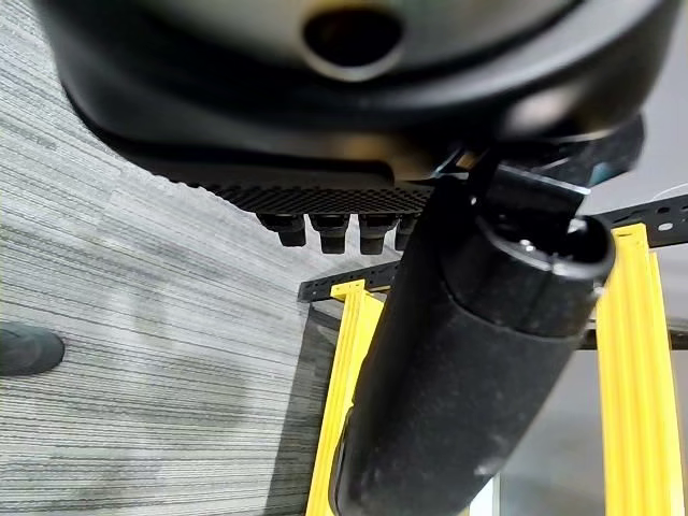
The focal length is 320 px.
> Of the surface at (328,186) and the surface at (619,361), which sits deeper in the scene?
the surface at (619,361)
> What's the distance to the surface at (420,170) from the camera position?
6.2 cm
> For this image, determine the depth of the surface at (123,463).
49.7 cm
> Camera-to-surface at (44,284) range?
45.7 cm
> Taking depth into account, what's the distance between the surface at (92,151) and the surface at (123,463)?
48.9 cm
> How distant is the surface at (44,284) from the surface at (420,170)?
60.6 cm
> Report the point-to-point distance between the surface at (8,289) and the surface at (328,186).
59.1 cm
